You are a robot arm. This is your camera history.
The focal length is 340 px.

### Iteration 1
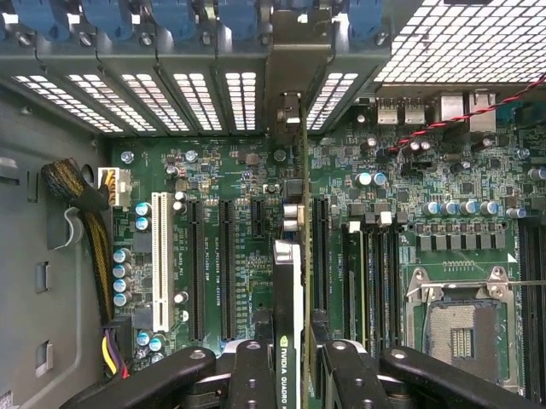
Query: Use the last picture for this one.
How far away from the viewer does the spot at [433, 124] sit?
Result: Approximately 197 mm.

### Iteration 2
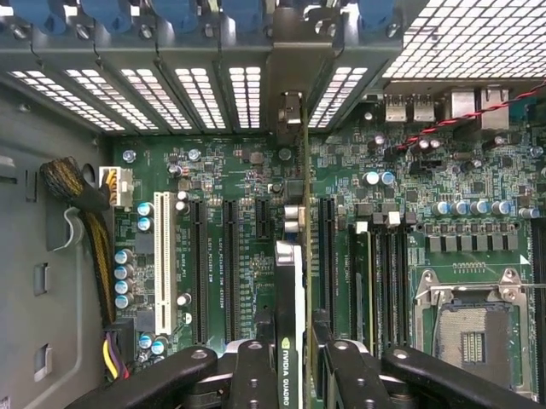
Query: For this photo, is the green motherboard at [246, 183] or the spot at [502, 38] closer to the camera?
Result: The spot at [502, 38].
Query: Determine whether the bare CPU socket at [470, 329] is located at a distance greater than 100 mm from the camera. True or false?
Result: True.
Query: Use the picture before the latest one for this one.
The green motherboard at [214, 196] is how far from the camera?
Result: Approximately 222 mm.
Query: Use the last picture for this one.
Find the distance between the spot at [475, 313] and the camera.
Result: Approximately 218 mm.
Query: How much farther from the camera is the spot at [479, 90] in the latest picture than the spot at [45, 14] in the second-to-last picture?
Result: 93 mm.
